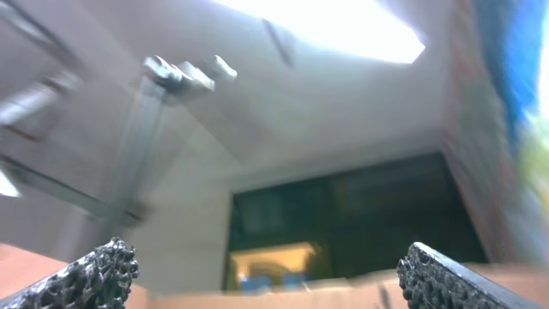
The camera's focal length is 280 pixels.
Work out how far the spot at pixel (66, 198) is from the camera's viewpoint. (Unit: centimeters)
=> 359 cm
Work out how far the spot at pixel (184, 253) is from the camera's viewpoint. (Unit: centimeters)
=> 344 cm
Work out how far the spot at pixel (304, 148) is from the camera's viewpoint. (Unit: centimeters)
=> 309 cm
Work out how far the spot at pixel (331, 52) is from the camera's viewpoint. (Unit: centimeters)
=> 217 cm
